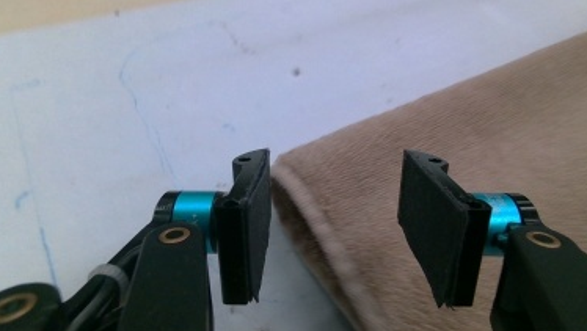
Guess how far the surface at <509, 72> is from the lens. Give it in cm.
20.0 cm, roughly.
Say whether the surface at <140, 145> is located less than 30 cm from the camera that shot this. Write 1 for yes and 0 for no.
1
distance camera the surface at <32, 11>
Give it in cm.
It's roughly 21.9 cm from the lens.
